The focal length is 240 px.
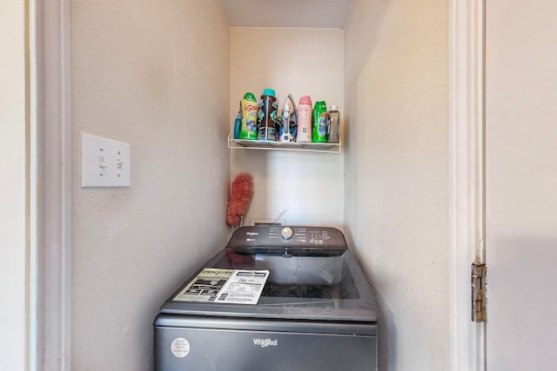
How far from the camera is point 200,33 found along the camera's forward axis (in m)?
1.15

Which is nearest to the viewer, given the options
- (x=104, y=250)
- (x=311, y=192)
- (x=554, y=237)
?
(x=554, y=237)

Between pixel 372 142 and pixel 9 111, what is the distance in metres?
1.05

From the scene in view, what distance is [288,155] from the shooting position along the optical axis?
5.54 ft

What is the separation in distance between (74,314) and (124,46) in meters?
0.64

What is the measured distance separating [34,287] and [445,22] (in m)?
0.95

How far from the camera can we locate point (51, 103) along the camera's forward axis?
44 cm

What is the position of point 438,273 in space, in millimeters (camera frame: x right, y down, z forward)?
(360, 198, 552)

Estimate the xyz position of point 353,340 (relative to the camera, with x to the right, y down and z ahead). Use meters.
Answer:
(0.19, 0.39, 0.62)

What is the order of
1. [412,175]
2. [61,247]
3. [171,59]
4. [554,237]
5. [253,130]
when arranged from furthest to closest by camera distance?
[253,130] → [171,59] → [412,175] → [61,247] → [554,237]

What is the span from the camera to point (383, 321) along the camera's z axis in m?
0.83

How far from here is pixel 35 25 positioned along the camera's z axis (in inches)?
16.3

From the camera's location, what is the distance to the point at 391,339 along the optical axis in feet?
2.60

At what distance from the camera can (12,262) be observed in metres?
0.40

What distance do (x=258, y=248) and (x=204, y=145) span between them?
60cm

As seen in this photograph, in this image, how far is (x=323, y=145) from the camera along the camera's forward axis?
148 centimetres

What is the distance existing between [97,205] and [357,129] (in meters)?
1.18

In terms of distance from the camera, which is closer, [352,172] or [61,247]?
[61,247]

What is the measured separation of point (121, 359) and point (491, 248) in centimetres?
87

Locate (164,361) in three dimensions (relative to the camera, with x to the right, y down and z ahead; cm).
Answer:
(-30, 47, 66)

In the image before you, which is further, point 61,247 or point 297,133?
point 297,133

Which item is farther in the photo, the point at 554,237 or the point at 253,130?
the point at 253,130

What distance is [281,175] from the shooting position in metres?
1.69
